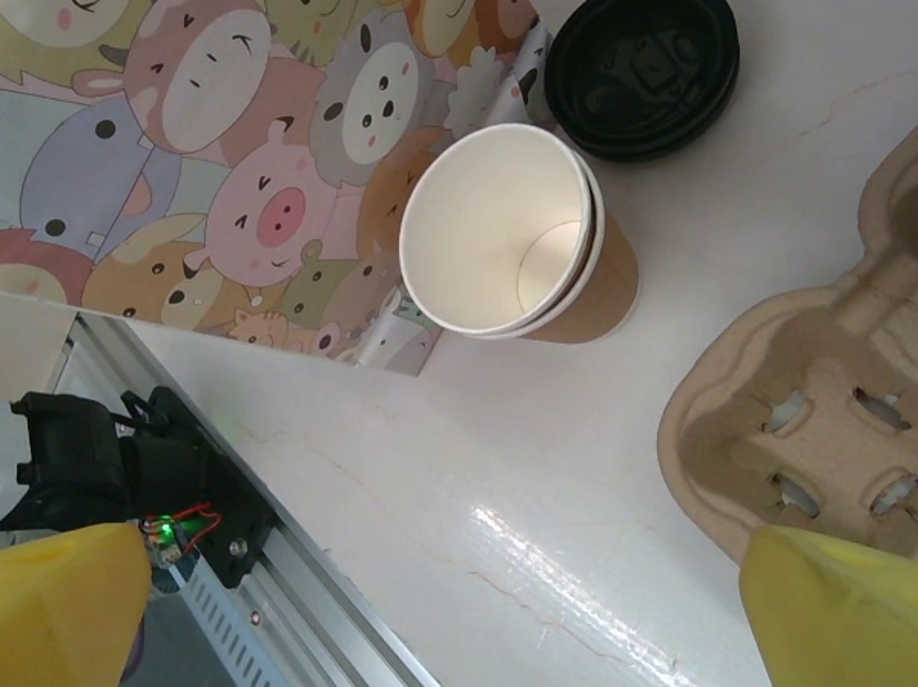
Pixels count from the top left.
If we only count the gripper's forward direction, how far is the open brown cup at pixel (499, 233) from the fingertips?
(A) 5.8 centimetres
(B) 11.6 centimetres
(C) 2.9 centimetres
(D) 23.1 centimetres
D
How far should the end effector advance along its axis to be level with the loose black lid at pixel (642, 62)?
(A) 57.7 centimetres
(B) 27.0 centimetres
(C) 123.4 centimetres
B
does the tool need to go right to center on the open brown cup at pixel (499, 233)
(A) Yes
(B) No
A
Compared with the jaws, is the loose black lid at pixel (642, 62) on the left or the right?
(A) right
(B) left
A
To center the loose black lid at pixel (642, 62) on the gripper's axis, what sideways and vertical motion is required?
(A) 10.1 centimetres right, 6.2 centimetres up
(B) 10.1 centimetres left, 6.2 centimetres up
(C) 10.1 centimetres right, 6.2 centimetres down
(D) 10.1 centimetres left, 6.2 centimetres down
A
